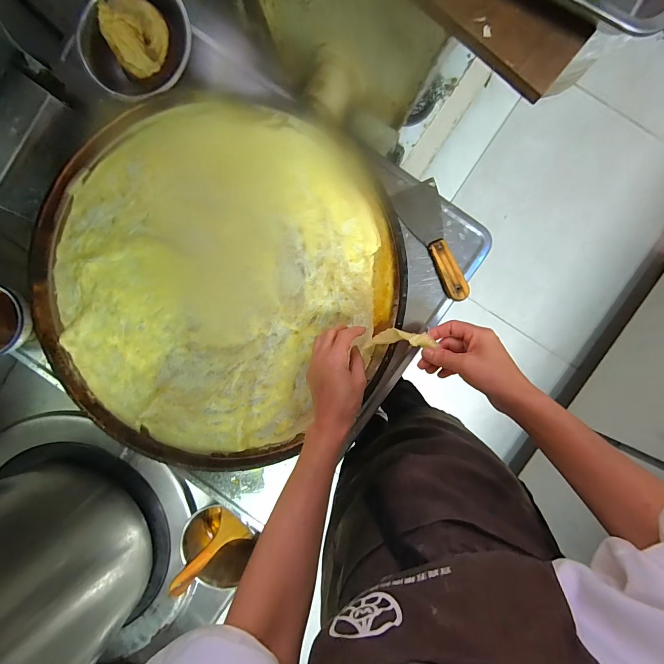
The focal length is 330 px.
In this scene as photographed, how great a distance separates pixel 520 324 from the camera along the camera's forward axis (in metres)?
1.261

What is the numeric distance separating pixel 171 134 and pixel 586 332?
4.630 feet

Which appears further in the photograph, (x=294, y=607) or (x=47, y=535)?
(x=47, y=535)

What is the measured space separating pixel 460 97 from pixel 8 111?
1.186 metres

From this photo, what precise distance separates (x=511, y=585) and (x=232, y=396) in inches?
15.40

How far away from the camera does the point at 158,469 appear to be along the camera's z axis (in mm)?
709

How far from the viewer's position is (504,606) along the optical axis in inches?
8.54

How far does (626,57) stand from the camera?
115.9 cm

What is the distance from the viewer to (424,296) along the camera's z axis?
1.679 feet

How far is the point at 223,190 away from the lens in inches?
20.17

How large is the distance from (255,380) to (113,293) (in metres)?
0.253

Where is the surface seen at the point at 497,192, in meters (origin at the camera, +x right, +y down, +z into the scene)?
(0.607, -0.514, 1.218)

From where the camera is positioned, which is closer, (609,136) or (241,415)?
(241,415)

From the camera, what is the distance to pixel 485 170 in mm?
1197

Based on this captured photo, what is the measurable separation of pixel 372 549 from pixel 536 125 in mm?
1412

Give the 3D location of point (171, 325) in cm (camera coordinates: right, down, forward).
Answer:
(-24.4, -1.0, 50.4)

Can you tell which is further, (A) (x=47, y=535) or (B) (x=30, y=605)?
(A) (x=47, y=535)

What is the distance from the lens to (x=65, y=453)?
0.682 metres

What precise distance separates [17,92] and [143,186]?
18.4 centimetres

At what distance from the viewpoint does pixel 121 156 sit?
51.0cm

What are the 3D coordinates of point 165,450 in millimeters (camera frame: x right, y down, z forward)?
(-246, 175, 492)

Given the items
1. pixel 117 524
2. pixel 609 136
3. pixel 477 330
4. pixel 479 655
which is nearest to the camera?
pixel 479 655

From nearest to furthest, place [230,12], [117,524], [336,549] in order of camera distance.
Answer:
1. [336,549]
2. [117,524]
3. [230,12]
